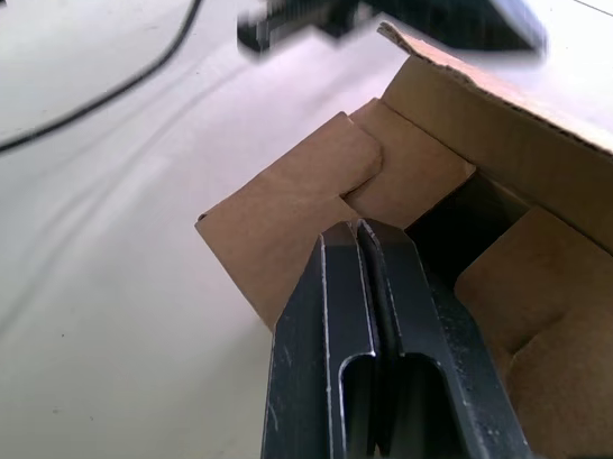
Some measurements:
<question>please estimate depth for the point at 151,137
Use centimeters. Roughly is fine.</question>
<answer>about 23 cm</answer>
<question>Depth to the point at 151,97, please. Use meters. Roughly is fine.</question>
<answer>about 0.25 m</answer>
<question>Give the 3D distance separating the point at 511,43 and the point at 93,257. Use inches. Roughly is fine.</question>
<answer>about 7 in</answer>
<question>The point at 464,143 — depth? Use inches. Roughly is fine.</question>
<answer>about 4 in</answer>
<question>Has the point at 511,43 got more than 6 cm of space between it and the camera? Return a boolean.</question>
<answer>true</answer>
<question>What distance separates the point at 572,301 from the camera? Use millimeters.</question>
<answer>about 88 mm</answer>
